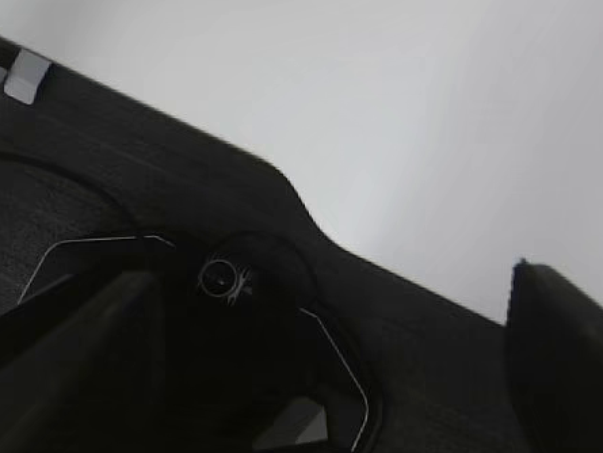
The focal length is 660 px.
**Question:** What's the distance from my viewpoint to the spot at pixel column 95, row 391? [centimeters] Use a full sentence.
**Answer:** In camera coordinates, the spot at pixel column 95, row 391 has a depth of 9.5 cm.

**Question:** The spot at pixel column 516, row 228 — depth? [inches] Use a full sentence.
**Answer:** The camera sees the spot at pixel column 516, row 228 at a depth of 12.8 in.

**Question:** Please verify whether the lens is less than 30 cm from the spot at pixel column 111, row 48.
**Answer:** No

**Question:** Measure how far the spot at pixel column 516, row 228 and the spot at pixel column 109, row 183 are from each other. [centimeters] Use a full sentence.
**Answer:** The spot at pixel column 109, row 183 lies at a distance from the spot at pixel column 516, row 228 of about 97.1 cm.

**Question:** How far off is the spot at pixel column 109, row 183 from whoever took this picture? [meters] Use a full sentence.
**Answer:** Measured from the camera, the spot at pixel column 109, row 183 is 1.186 m away.

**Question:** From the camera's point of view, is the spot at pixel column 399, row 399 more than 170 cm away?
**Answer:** No

